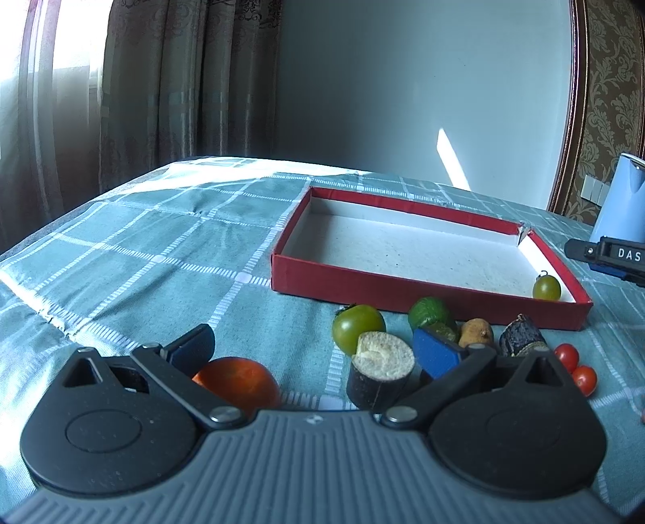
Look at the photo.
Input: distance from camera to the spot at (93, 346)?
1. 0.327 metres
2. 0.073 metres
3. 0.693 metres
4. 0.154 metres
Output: 4
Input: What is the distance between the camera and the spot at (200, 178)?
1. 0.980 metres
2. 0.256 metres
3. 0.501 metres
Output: 3
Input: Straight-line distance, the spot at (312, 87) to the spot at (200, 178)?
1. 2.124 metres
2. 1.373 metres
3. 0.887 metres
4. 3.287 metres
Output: 3
